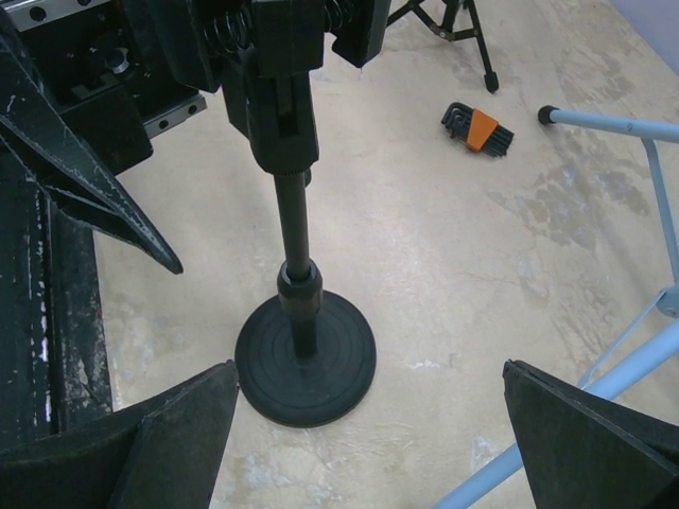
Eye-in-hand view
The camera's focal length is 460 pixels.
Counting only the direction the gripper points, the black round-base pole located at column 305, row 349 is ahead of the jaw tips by 11.9 cm.
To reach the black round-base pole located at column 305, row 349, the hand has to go left.
